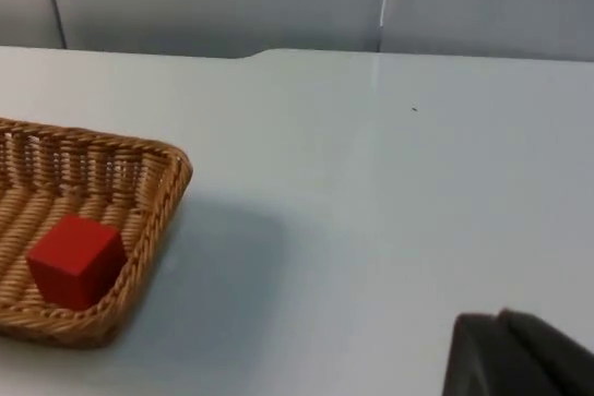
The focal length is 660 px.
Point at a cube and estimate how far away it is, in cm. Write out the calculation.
Location: (75, 260)
Edges: (42, 295), (114, 228)
Apparent size = √((114 - 42)² + (295 - 228)²) = 98 px
Real size ≈ 7.4 cm
Distance from the camera = focal length · real size / apparent size = 660 · 7.4 / 98 = 49.8 cm
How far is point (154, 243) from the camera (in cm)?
48.9
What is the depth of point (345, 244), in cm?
57.1
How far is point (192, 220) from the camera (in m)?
0.596
